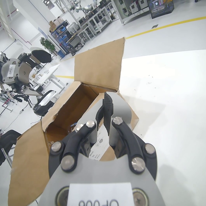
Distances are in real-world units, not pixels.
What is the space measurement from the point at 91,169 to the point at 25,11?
5.793m

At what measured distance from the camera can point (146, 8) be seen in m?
2.224

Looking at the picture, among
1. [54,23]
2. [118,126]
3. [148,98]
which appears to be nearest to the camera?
[118,126]

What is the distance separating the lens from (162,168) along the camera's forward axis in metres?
0.219

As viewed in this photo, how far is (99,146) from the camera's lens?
9.92 inches

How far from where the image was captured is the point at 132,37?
6.840 ft

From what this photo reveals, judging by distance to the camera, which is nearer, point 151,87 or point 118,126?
point 118,126

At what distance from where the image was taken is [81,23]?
143.34 inches

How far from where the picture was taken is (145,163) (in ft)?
0.209

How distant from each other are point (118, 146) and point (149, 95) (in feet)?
1.033

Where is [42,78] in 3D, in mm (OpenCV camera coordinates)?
(-1311, -535, 2010)

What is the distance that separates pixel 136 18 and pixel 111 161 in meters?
3.784

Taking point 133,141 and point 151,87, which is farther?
point 151,87

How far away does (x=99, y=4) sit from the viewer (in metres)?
3.292

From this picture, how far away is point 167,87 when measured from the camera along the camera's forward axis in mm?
320

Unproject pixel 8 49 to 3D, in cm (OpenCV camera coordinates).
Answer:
(-515.4, -290.3, 467.8)

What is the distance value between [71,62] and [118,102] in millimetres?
4314
